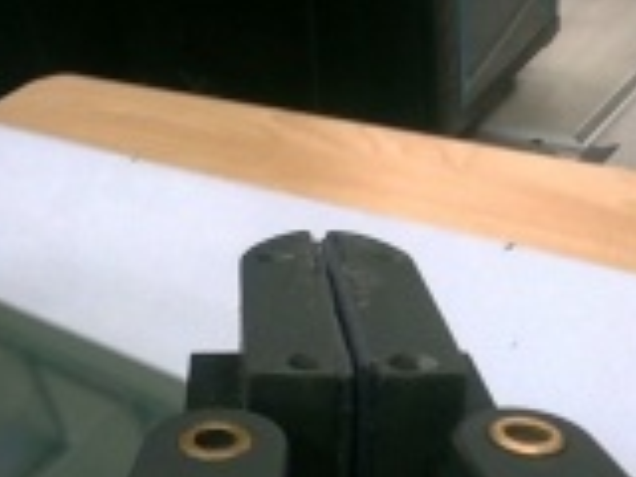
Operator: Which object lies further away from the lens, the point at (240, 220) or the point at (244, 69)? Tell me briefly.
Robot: It would be the point at (244, 69).
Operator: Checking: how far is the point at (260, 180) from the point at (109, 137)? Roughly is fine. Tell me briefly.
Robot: Estimated: 0.12 metres.
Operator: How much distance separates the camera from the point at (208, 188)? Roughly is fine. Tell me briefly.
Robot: Around 0.40 metres.
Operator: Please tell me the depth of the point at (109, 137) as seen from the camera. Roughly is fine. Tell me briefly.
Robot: 0.51 metres, roughly.
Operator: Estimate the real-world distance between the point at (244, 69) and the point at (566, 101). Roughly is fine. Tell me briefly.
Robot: I'd say 0.85 metres.
